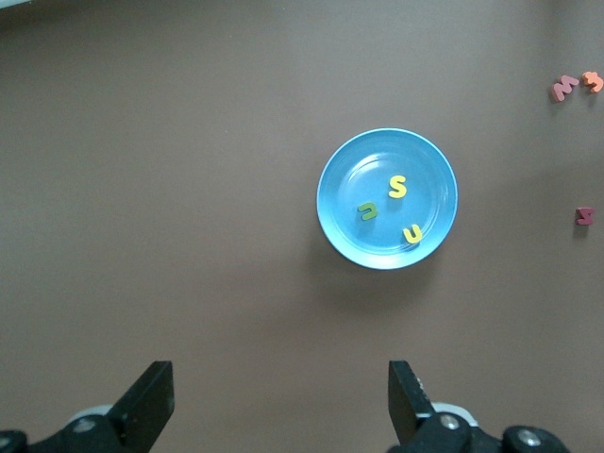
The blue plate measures 7.7 inches across.
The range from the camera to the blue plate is 20.6 inches.
